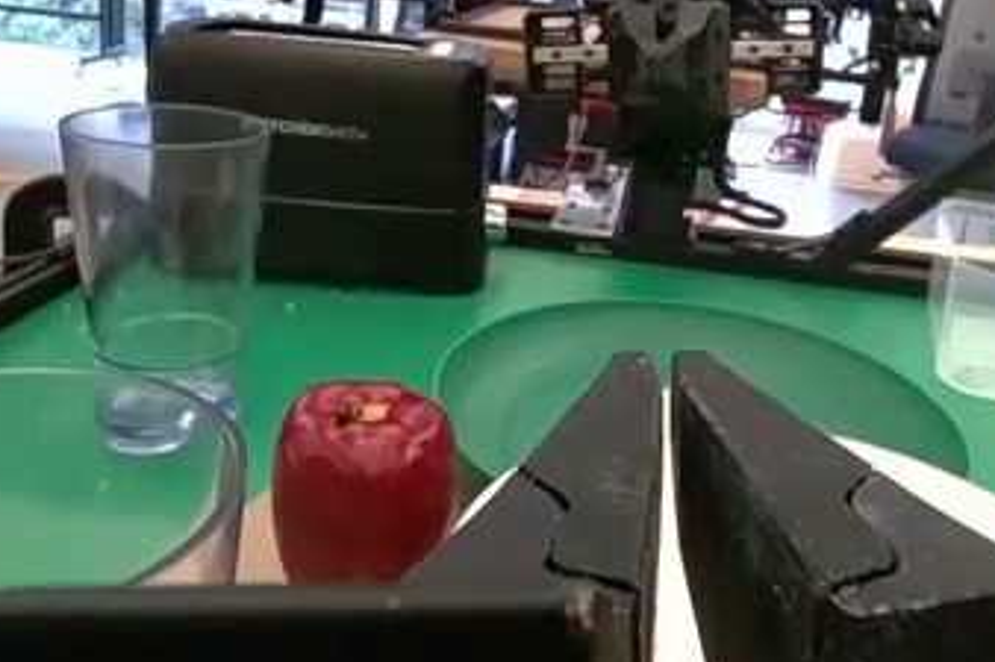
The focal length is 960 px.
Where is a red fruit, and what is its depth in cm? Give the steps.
Pixel: (366, 439)
Opposite edges: (275, 482), (454, 482)
Size in pixels = 454 - 275 = 179 px
Real size ≈ 6.1 cm
Depth = focal length * real size / size in pixels = 960 * 6.1 / 179 = 32.7 cm
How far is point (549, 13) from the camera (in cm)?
60.8
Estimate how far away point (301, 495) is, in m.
0.322
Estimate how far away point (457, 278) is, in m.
0.666
